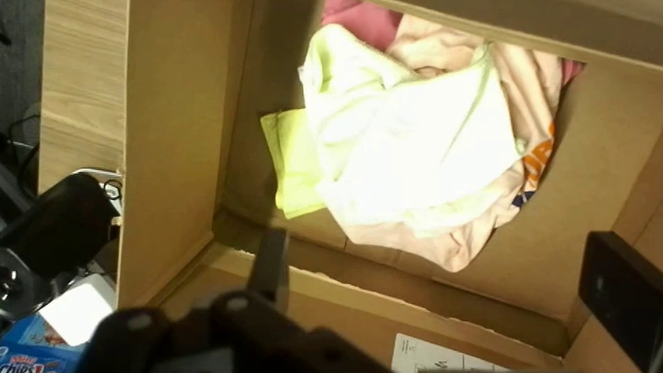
Depth of the yellow towel at pixel (294, 163) from the viewer?
0.654 m.

Which sits further from the lens, point (446, 317) or point (80, 124)?
Point (80, 124).

What's the depth to point (258, 186)?
0.700 m.

I need to know if point (46, 49) is closer than 2 m to the camera.
Yes.

Need depth of point (484, 243) from the camera.
0.626 m.

Point (553, 117) is how far from the camera?
0.551 m.

Compute the depth of point (80, 168) in camera coordinates.
0.754 m.

